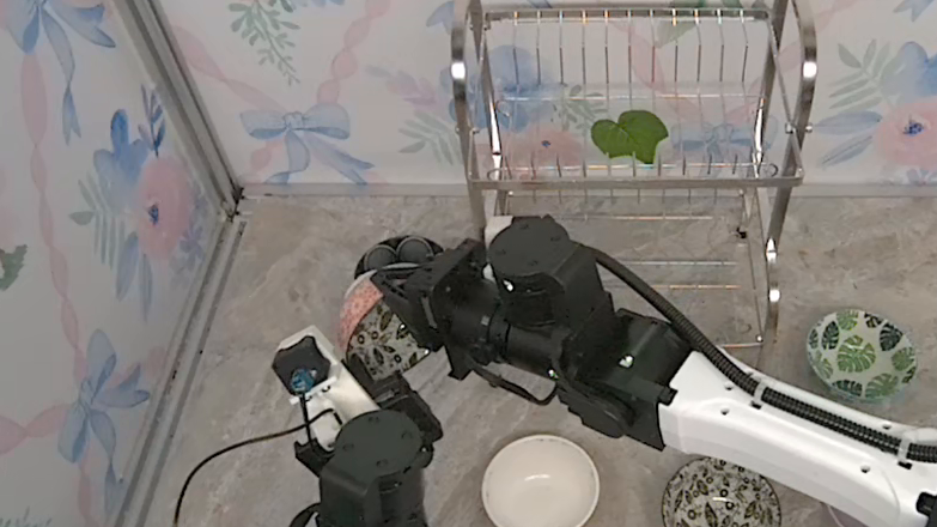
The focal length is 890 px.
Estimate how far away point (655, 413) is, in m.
0.59
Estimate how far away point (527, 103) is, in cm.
117.0
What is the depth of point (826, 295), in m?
1.12
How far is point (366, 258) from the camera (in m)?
1.09
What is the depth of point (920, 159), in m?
1.24
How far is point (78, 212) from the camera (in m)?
0.93
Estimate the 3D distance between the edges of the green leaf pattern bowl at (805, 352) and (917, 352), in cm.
12.4
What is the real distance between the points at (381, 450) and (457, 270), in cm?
15.4
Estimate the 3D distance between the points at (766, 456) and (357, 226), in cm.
78.4
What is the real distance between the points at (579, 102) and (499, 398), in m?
0.40
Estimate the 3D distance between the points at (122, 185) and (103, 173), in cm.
4.1
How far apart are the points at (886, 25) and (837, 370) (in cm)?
41.7
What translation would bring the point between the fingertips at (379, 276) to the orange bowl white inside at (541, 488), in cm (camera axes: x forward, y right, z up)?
17.7, 12.4, -21.9
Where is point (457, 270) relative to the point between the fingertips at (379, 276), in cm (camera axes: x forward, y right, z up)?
-7.6, 7.8, 0.4
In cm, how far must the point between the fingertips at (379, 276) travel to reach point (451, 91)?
17.8
